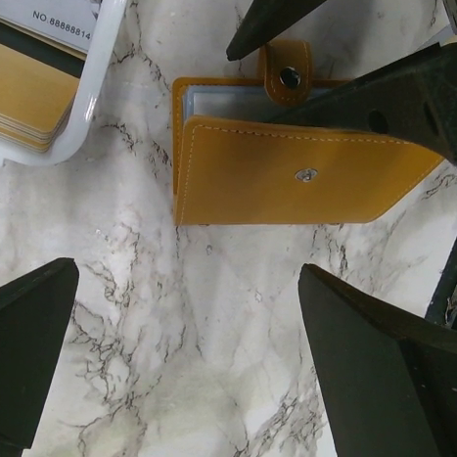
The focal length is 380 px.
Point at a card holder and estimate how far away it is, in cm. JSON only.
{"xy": [241, 172], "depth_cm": 15.7}
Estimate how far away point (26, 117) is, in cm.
14.5
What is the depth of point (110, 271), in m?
0.218
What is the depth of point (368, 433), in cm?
8.6
